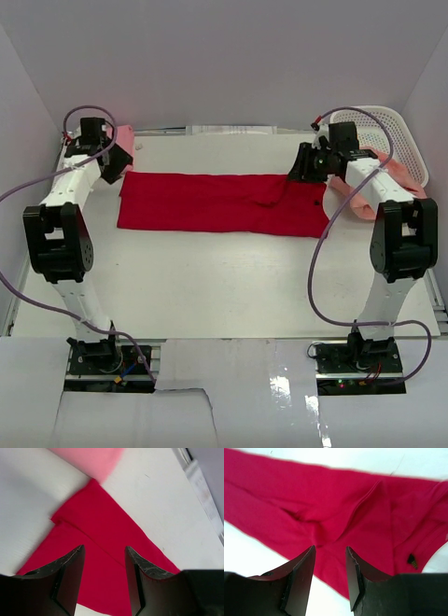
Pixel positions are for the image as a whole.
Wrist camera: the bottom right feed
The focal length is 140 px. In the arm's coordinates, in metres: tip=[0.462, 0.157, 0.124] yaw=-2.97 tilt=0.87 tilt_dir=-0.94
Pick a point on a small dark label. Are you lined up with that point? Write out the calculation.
Small dark label: pixel (413, 560)
Spot straight below the gripper: (359, 537)
Gap right in the picture ≈ 0.084 m
Gap up in the picture ≈ -0.029 m
Picture right, in the arm's axes = (cos(yaw), sin(yaw)) = (cos(-2.97), sin(-2.97)) = (-0.985, -0.171)
Picture up, in the arm's axes = (-sin(yaw), cos(yaw)) = (0.171, -0.985)
Move = gap right × picture right + gap up × picture up = 0.084 × (-0.985, -0.171) + (-0.029) × (0.171, -0.985) = (-0.088, 0.014) m
New position = tip + move = (0.462, 0.157) + (-0.088, 0.014) = (0.374, 0.171) m
Length of the move = √((-0.088)² + 0.014²) = 0.089 m
Lined up (within 0.02 m)? 0.089 ≥ 0.02, so no
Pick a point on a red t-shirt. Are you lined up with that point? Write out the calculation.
Red t-shirt: pixel (329, 500)
Spot straight below the gripper: (359, 537)
Gap right in the picture ≈ -0.058 m
Gap up in the picture ≈ 0.063 m
Picture right, in the arm's axes = (cos(yaw), sin(yaw)) = (cos(-2.97), sin(-2.97)) = (-0.985, -0.171)
Picture up, in the arm's axes = (-sin(yaw), cos(yaw)) = (0.171, -0.985)
Move = gap right × picture right + gap up × picture up = -0.058 × (-0.985, -0.171) + 0.063 × (0.171, -0.985) = (0.068, -0.052) m
New position = tip + move = (0.462, 0.157) + (0.068, -0.052) = (0.530, 0.105) m
Length of the move = √(0.068² + (-0.052)²) = 0.086 m
Lined up (within 0.02 m)? 0.086 ≥ 0.02, so no
